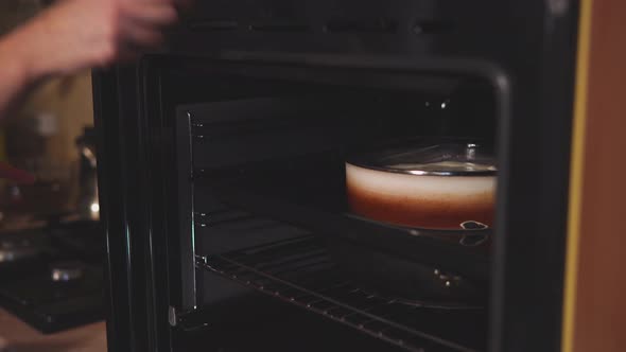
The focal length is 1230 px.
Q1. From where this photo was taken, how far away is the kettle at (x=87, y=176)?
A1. approximately 264.5cm

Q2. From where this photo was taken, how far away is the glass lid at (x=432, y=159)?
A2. approximately 153.8cm

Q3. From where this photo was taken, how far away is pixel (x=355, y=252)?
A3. approximately 147.7cm

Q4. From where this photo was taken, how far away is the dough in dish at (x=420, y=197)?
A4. approximately 138.5cm

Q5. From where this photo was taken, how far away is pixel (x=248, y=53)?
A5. approximately 135.4cm

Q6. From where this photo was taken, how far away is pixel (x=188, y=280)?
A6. approximately 163.4cm

